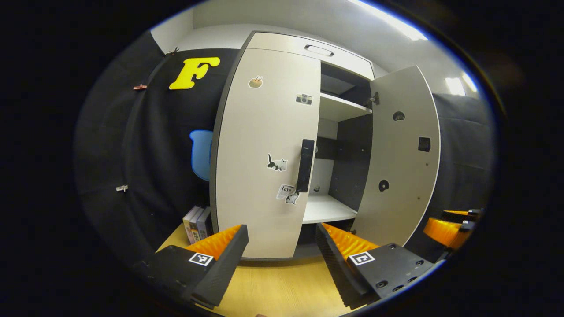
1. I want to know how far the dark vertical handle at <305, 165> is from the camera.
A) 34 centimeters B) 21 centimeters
A
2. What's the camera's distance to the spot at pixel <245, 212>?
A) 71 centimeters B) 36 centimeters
B
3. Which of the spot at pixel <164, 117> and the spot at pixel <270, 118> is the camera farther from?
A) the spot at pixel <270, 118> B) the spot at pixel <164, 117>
B
